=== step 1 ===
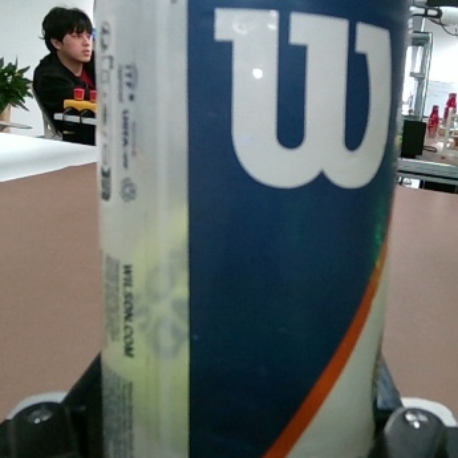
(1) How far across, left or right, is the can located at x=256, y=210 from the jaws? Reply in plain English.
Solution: Looks like 0.8cm to the right.
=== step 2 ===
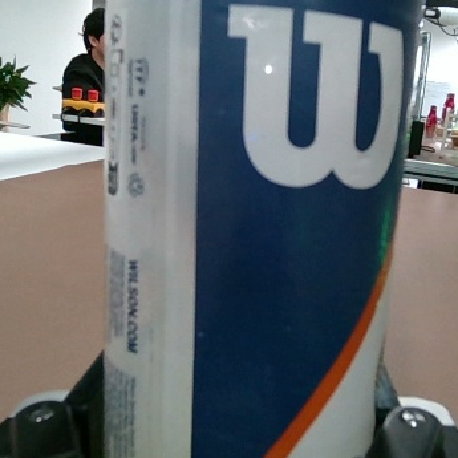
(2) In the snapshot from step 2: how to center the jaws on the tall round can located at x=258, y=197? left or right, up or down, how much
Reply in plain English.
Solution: It needs 0.8cm to the right and 6.8cm up.
